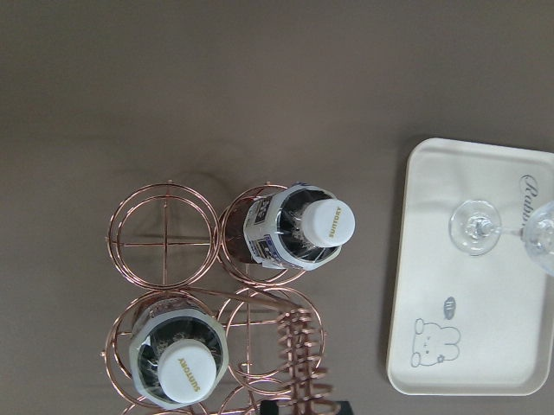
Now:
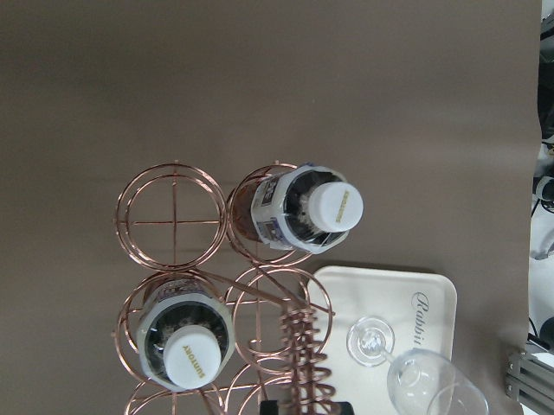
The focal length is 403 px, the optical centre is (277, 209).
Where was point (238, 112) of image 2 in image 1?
out of view
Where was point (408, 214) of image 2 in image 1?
[515, 84]
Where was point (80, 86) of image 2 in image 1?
out of view
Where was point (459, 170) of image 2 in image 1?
out of view
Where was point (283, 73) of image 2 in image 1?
out of view
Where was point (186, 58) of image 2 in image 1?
out of view
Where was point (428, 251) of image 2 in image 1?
[537, 127]
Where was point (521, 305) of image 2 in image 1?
out of view
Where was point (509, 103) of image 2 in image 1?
out of view
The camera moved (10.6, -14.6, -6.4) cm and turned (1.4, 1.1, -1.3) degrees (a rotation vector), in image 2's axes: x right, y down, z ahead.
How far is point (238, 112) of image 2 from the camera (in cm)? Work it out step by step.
Same point in image 1: out of view, so can't triangulate
Estimated depth ≈ 52.7 cm
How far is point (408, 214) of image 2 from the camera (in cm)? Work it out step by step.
Same point in image 1: (515, 84)
Lens distortion: small
Without the rotation = (515, 84) rotated by (-1.4, -1.1, 1.3) degrees = (506, 101)
Disparity in y = 101 − 214 = -113 px
Pixels from centre = 101 − 209 = -108 px
Depth = (focal length × move down − pixels from centre × move ahead) ÷ disparity = (403 × (-14.6) − (-108) × (-6.4)) ÷ (-113) = (-5883.8 − 691.2) ÷ (-113) = -6575 ÷ (-113) = 58.2 cm
